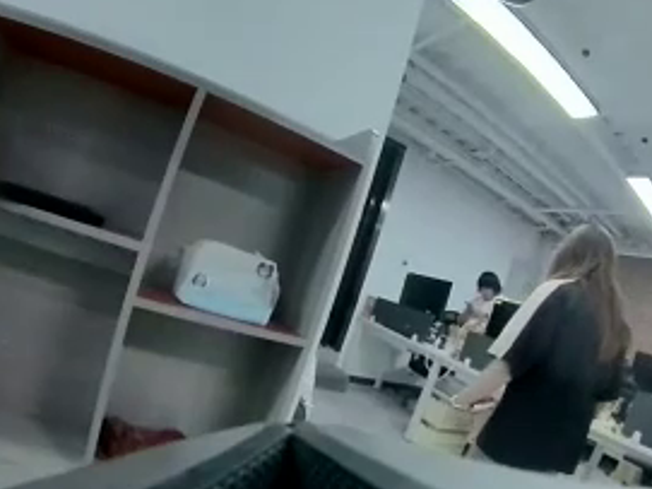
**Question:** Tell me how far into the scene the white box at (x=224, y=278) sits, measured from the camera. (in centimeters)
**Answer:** 48.6 cm.

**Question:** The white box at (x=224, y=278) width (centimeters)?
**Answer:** 9.3 cm.

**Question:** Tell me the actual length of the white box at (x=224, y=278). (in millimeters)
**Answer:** 140 mm.

